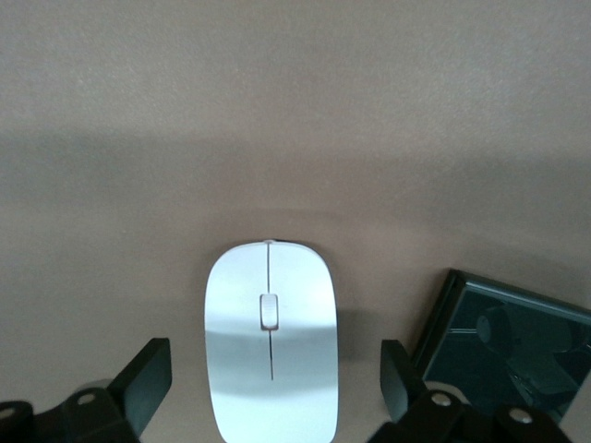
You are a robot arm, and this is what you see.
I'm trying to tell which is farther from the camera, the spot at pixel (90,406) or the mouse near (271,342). I'd go with the mouse near (271,342).
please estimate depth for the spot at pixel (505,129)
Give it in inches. I'd say 5.8in.
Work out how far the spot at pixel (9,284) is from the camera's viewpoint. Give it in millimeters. Depth: 169mm.
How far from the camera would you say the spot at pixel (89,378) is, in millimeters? About 182mm.
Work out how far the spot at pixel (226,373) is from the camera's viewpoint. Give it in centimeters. 15.6cm or so.
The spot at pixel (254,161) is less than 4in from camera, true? no
